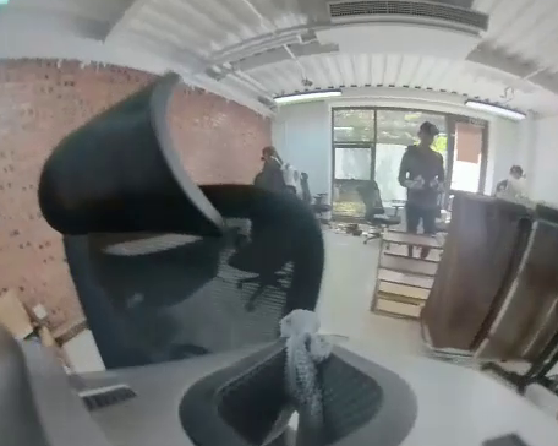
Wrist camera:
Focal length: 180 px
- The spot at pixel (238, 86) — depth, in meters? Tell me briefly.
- Around 2.75 meters.
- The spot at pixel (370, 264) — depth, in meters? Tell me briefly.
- Around 1.95 meters.
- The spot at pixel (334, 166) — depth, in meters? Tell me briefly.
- Around 3.52 meters.
